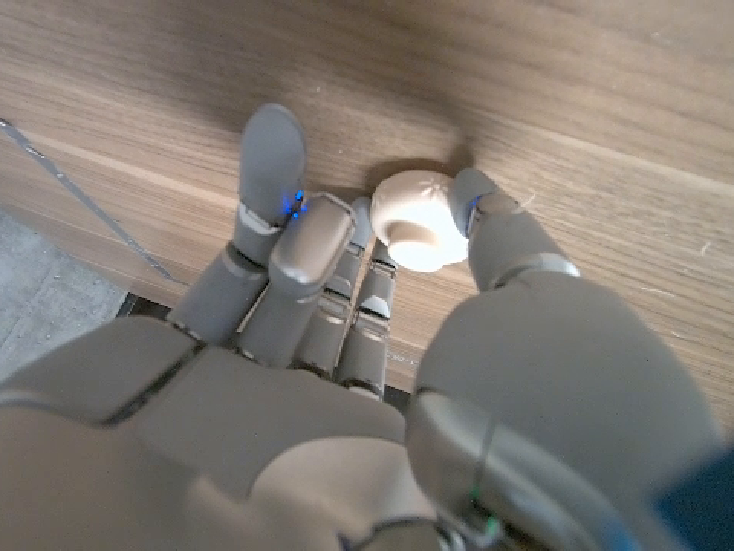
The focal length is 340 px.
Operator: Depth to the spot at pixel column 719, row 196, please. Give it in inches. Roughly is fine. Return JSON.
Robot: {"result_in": 5}
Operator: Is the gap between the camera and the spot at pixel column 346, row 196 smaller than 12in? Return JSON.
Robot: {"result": true}
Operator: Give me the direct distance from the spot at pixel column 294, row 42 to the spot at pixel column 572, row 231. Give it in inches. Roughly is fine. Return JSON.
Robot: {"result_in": 5}
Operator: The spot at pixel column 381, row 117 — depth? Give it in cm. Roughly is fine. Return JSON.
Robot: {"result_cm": 13}
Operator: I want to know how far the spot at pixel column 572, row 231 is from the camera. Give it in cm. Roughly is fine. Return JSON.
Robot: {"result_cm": 16}
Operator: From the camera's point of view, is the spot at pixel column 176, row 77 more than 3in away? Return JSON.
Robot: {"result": true}
